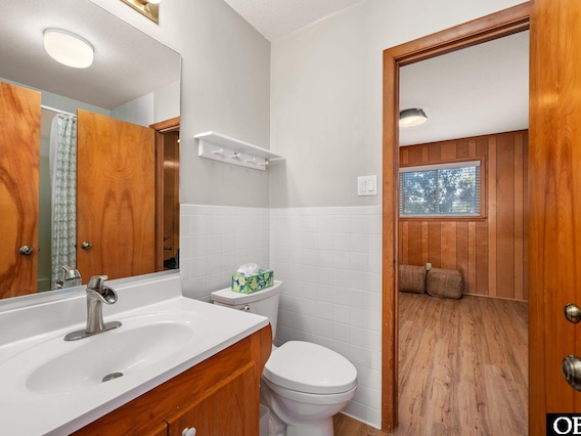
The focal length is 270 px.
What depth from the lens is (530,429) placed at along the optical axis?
3.22 feet

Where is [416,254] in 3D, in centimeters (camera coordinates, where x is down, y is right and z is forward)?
(58, 202, 424)

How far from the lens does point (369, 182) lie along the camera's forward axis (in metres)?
1.50

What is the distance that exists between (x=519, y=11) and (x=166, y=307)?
6.51ft

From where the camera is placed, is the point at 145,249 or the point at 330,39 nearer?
the point at 145,249

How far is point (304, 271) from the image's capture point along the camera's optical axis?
1.76 metres

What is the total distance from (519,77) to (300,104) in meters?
1.98

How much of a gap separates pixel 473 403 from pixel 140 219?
2.19 meters

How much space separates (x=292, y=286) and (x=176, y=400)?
1.17 m

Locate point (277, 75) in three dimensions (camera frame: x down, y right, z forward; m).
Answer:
(-1.00, -0.09, 1.88)

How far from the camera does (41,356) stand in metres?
0.72

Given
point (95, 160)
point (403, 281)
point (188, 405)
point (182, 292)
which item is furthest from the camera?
point (403, 281)

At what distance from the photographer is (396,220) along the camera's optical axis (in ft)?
4.77

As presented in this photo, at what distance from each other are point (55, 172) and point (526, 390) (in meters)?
2.84

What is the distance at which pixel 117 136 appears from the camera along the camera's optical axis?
1103 millimetres

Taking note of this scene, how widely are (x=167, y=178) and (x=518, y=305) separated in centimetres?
430

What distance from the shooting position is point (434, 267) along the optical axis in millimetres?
4080

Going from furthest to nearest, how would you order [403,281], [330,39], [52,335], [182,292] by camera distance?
[403,281], [330,39], [182,292], [52,335]

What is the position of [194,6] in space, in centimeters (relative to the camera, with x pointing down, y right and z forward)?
(-108, -49, 139)

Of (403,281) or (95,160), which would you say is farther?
(403,281)

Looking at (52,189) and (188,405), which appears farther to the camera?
(52,189)

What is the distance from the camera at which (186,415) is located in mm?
692

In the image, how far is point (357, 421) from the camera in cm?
151
